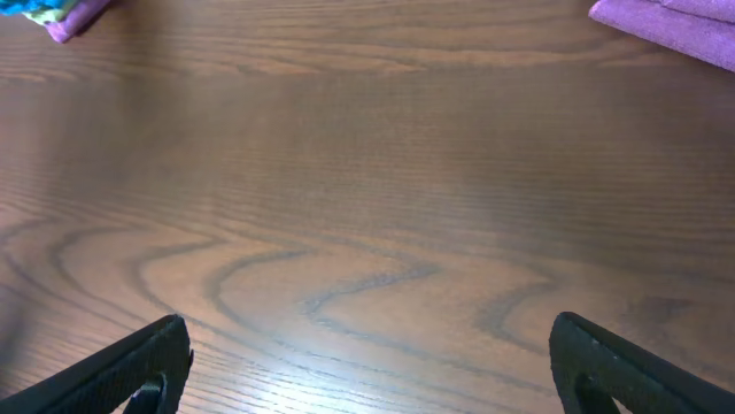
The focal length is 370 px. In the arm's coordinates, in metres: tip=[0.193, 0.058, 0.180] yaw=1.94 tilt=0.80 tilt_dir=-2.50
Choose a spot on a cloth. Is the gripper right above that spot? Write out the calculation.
Cloth: at (701, 36)
Going straight down, the gripper lands at: (436, 339)
Offset right in the image ≈ 0.201 m
Offset up in the image ≈ 0.205 m
Image right, in the arm's axes = (cos(yaw), sin(yaw)) = (cos(1.94), sin(1.94)) = (-0.361, 0.933)
Image up, in the arm's axes = (-sin(yaw), cos(yaw)) = (-0.933, -0.361)
Move = offset right × image right + offset up × image up = 0.201 × (-0.361, 0.933) + 0.205 × (-0.933, -0.361) = (-0.264, 0.114) m
Target = tip + move = (0.193, 0.058) + (-0.264, 0.114) = (-0.071, 0.172) m
Length of the move = √((-0.264)² + 0.114²) = 0.288 m
Lined up (within 0.02 m)? 0.288 ≥ 0.02, so no
